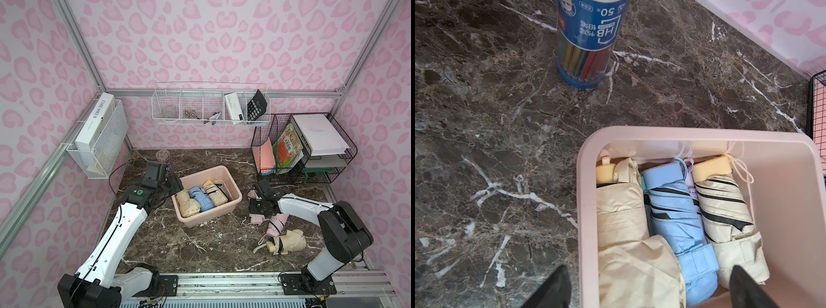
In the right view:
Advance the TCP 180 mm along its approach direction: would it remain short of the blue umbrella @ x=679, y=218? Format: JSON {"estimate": false}
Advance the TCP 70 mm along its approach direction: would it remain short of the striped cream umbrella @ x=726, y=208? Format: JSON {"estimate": true}
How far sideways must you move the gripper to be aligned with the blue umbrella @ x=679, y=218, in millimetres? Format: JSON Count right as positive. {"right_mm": 35}
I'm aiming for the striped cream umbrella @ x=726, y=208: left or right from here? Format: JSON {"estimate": "right"}
